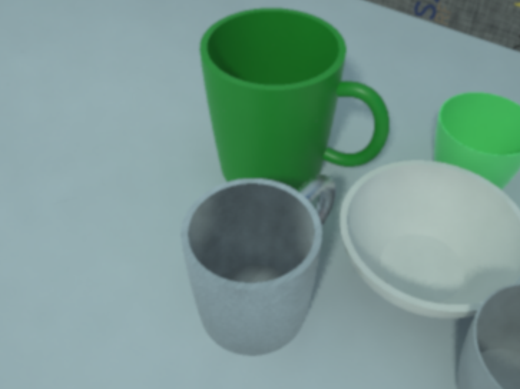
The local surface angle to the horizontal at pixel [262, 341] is 86 deg.
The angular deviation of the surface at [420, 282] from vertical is 90 deg.
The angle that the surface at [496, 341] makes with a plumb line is 12 deg.
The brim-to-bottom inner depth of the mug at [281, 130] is 10cm.
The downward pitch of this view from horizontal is 48 deg.
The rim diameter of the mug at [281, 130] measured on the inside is 8cm.
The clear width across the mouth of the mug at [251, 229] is 6cm.
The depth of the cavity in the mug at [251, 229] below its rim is 7cm.
